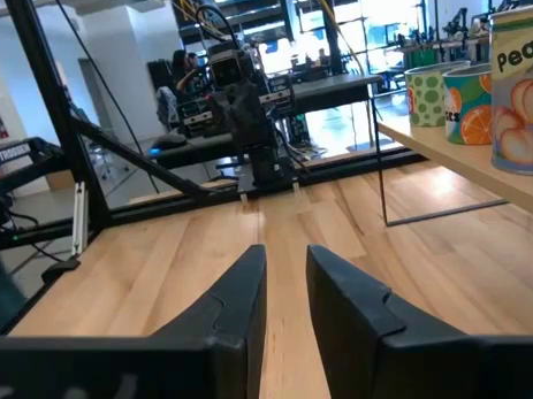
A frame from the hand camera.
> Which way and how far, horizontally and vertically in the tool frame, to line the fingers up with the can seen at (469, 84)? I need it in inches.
right 6.3 in, up 1.3 in
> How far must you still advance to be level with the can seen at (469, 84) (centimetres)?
21.5 cm
